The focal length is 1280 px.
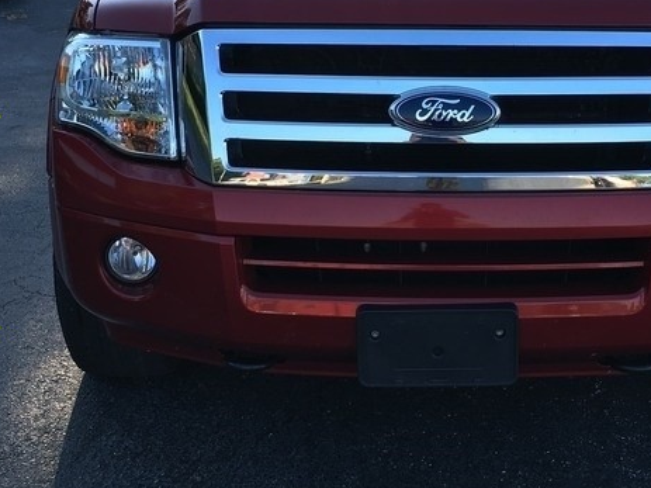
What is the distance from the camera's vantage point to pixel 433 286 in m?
3.04

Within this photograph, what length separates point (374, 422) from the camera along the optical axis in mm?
3856

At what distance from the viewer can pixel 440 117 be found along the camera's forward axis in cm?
296

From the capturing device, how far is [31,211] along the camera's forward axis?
5.89 metres

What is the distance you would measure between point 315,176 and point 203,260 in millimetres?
332

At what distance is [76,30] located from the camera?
11.0 ft

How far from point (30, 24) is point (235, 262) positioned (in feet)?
27.4

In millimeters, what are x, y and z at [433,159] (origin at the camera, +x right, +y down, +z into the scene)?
(255, -199, 2998)

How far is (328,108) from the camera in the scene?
9.91 feet

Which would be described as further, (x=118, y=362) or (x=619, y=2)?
(x=118, y=362)

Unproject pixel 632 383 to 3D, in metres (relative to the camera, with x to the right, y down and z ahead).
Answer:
(0.98, 0.45, 4.07)

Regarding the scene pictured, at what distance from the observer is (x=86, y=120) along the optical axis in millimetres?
3247

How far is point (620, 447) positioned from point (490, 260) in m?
0.98

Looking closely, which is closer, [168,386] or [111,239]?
[111,239]

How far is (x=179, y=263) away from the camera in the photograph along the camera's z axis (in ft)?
10.1

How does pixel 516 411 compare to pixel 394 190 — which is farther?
pixel 516 411

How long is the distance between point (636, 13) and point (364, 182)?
769mm

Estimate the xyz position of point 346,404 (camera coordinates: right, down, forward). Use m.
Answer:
(0.07, 0.49, 3.97)

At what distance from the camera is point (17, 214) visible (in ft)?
19.2

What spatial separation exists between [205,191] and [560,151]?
33.1 inches

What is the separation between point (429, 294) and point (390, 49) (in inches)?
23.1
